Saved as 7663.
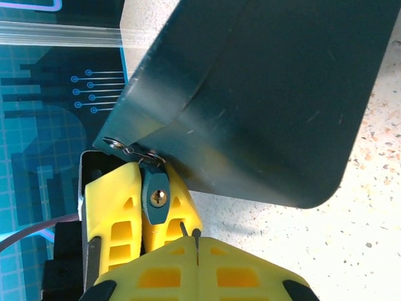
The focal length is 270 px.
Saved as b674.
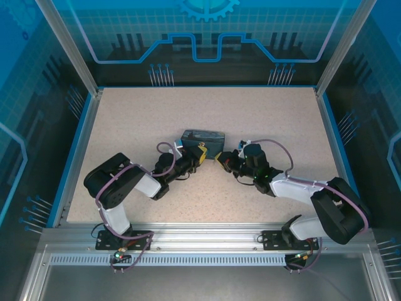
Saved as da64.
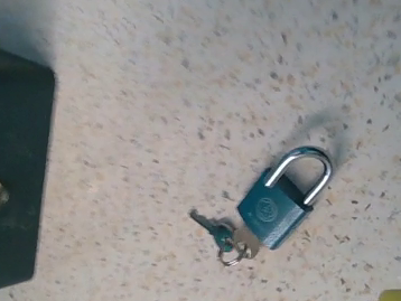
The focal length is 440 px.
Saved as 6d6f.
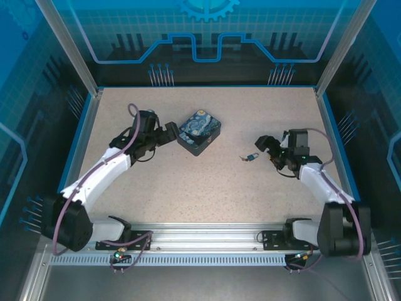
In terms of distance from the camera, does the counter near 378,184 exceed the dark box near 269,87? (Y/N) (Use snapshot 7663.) Y
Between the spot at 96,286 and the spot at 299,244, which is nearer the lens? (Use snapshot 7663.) That would be the spot at 96,286.
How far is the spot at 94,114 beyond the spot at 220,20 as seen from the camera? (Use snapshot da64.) 6.7 cm more distance.
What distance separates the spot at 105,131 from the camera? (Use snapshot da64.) I'd say 26.3 cm.
